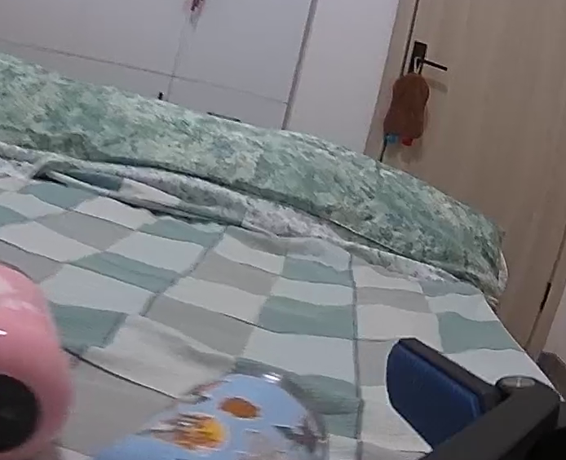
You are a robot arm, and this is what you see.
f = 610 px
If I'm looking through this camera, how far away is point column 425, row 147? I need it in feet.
Approximately 7.2 feet
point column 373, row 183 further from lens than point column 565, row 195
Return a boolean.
False
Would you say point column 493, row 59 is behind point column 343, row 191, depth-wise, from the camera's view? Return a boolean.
True
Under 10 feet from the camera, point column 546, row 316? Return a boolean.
True
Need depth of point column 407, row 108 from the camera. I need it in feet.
Approximately 7.0 feet
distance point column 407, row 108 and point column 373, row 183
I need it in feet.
Approximately 3.8 feet
